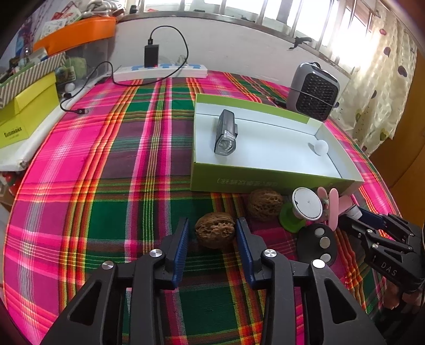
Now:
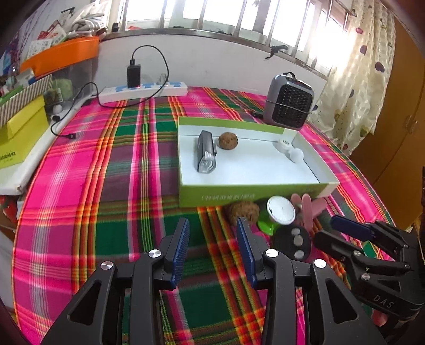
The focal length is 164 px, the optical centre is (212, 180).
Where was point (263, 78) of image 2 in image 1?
[285, 69]
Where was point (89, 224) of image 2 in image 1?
[85, 202]
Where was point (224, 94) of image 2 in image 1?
[246, 80]
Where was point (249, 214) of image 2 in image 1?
[271, 205]
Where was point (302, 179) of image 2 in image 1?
[325, 173]
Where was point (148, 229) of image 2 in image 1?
[151, 212]
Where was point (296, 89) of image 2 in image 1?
[322, 79]
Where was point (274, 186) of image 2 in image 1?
[298, 177]
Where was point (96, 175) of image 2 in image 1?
[101, 150]
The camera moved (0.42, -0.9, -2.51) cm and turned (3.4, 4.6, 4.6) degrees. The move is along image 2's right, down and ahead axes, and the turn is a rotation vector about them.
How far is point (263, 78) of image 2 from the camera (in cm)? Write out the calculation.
Same point in image 1: (285, 69)
Lens distortion: too large to triangulate
Depth: about 56.3 cm
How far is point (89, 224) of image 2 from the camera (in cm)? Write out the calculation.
Same point in image 1: (85, 202)
Lens distortion: too large to triangulate
Depth: about 13.3 cm
